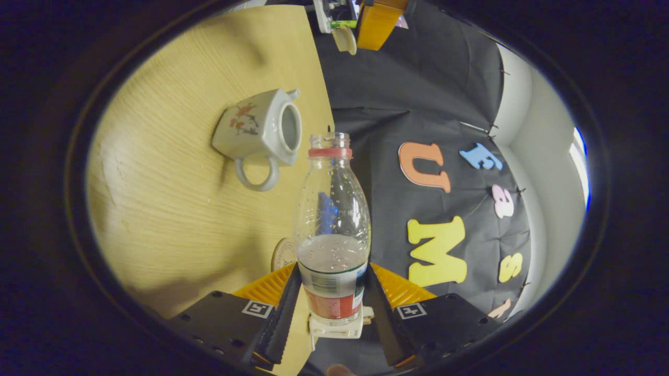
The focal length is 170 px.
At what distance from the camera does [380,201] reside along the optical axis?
0.707 meters

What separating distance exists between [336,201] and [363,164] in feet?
2.425

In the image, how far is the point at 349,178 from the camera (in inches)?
4.34

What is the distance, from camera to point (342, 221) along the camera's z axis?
0.333ft

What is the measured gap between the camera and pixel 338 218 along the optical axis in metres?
0.101

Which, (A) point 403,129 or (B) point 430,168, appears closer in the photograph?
(B) point 430,168

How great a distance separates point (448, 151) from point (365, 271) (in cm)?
111.7

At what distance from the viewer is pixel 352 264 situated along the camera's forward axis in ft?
0.340

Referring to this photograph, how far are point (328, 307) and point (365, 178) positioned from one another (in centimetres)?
69.7

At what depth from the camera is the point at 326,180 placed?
10.4cm

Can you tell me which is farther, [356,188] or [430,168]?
[430,168]

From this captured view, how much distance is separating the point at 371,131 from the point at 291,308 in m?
1.019

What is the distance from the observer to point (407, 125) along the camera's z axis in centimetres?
96.9

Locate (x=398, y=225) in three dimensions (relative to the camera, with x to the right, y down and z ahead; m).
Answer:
(0.259, 0.159, 0.650)

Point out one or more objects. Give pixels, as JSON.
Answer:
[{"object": "teapot", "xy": [261, 131]}]

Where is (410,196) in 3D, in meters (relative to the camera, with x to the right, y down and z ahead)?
(0.343, 0.023, 0.719)

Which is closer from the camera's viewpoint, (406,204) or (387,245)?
(387,245)

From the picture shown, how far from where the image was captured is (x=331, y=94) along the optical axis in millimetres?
915
